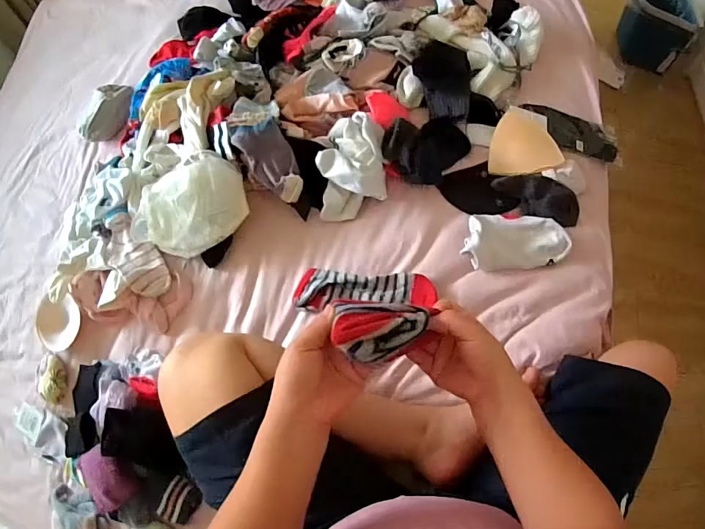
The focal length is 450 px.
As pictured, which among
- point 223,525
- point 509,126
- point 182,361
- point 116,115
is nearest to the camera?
point 223,525

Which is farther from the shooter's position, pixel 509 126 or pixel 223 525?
pixel 509 126

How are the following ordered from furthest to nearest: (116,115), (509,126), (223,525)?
(116,115), (509,126), (223,525)

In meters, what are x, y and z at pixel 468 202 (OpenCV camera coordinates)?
(0.173, -0.096, 0.658)

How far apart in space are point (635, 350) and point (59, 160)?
1119mm

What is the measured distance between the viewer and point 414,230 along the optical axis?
2.142 ft

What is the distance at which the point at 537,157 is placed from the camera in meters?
0.636

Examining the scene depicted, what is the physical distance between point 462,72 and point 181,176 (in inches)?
18.69

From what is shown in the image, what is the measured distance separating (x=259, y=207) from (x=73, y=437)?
0.472m

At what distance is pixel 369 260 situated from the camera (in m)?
0.646

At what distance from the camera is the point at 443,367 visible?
433mm

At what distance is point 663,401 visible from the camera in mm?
490

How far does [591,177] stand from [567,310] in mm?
242

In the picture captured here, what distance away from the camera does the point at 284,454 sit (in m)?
0.350

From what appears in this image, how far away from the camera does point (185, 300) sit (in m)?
0.672

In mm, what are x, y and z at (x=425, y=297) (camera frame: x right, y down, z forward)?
(101, 44, 618)

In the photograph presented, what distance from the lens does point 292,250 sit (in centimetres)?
68.4

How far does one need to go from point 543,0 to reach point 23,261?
1177mm

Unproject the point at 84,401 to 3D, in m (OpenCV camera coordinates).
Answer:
(-0.444, 0.211, 0.621)

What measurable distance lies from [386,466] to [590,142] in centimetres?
61.3

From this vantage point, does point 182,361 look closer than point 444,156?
Yes

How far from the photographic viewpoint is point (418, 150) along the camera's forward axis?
64.3 centimetres
